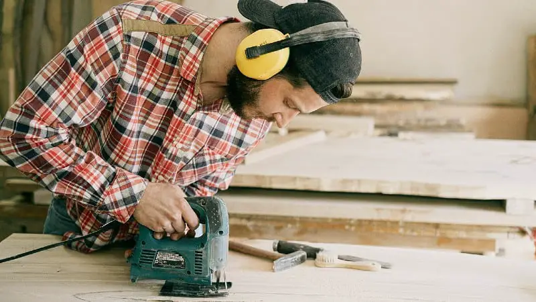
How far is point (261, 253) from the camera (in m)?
2.11
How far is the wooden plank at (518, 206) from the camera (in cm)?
268.0
